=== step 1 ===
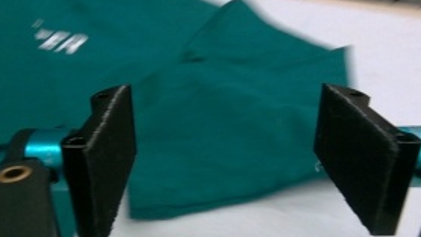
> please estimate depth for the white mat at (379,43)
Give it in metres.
0.309 metres
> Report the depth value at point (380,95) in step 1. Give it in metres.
0.245 metres
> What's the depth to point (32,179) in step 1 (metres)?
0.066 metres
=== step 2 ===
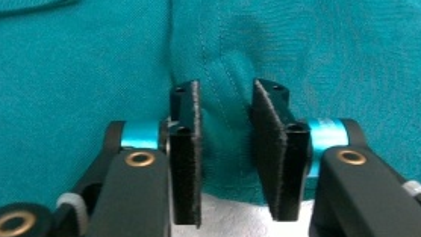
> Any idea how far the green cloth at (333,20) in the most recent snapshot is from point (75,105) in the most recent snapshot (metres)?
0.095 metres
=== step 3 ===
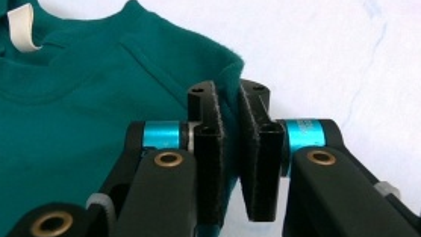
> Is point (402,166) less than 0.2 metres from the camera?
yes
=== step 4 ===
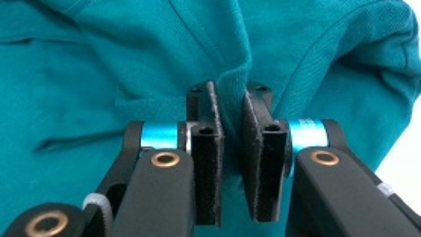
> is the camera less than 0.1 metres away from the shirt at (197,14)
no
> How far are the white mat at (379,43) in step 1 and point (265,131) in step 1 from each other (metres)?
0.180 metres
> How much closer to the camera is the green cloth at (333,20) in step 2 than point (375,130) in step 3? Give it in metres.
0.055 metres
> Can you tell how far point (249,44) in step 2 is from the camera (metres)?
0.115 metres
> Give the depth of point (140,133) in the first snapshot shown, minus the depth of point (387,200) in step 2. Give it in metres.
0.134 metres
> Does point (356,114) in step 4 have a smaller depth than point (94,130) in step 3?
yes
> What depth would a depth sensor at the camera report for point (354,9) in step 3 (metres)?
0.221 metres
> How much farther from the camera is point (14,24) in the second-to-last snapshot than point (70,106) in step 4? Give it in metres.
0.042 metres
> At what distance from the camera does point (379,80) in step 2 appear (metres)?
0.118 metres
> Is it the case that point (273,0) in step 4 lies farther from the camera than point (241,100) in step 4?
yes
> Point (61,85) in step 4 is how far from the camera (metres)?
0.173 metres
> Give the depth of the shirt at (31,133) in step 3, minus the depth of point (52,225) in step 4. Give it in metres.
0.121 metres
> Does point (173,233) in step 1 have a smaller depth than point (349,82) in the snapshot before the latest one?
yes
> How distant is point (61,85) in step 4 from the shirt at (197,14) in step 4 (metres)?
0.081 metres
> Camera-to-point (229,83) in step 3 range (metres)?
0.130 metres
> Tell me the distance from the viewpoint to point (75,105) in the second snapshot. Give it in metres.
0.106 metres
